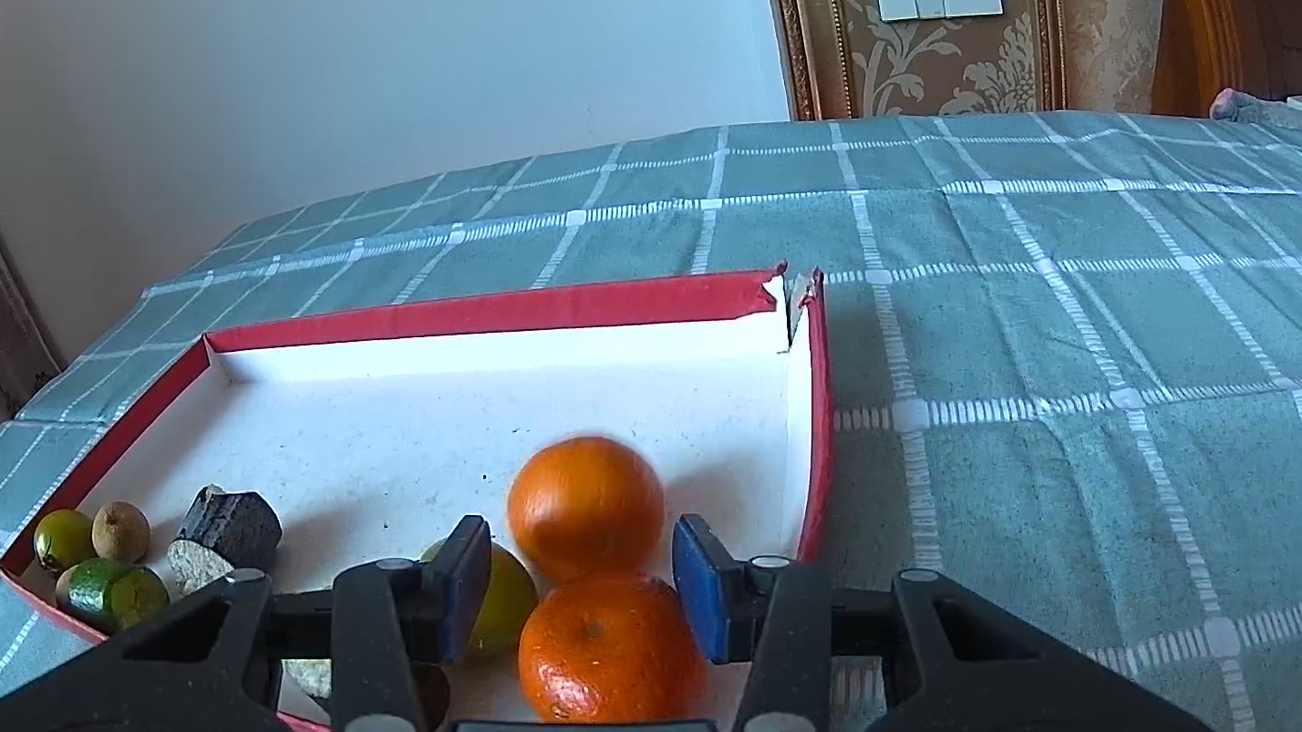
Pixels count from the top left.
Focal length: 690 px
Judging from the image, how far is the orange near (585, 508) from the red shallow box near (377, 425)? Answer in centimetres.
16.1 cm

